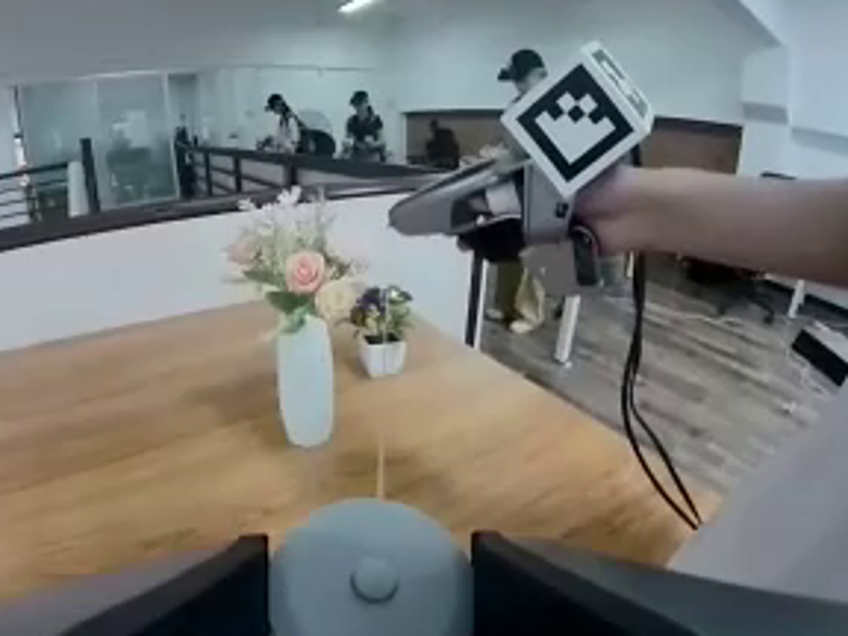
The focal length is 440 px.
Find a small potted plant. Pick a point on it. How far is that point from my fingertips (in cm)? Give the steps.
Where the fingertips would meet: pixel (394, 531), depth ~ 11.0 cm
Small potted plant: pixel (378, 316), depth ~ 71.3 cm
Ahead = object depth - fingertip depth = 71.3 - 11.0 = 60.3 cm
Right of the fingertips ~ 1.5 cm
Down from the fingertips ~ -7.1 cm
Straight-line distance = sqrt(ahead**2 + right**2 + down**2) = sqrt(60.3**2 + 1.5**2 + (-7.1)**2) = 60.7 cm
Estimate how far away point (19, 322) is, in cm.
80.3
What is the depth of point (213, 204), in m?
0.949
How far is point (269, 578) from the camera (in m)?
0.094
